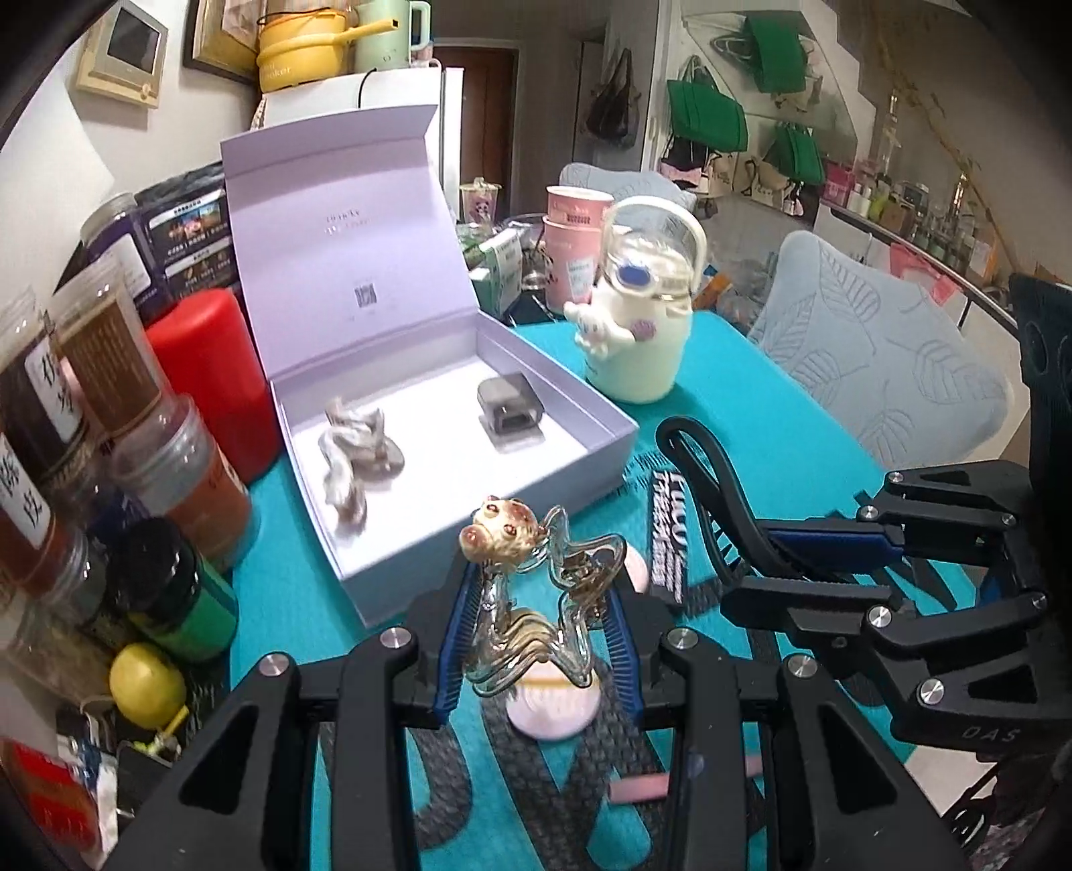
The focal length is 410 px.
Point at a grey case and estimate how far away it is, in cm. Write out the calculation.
Pixel: (508, 409)
Endpoints: (500, 376), (521, 430)
Apparent size = √((521 − 500)² + (430 − 376)²) = 58 px
True size ≈ 5.0 cm
Depth = focal length × true size / apparent size = 410 × 5.0 / 58 = 35.3 cm
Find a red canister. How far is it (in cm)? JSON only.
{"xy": [207, 382], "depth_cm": 22.5}
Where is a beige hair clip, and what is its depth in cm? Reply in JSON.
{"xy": [352, 456], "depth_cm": 28.6}
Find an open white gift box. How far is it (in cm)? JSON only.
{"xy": [590, 461], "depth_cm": 26.8}
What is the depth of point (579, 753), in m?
0.176
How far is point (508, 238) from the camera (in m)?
0.485
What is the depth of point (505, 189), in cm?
338.4
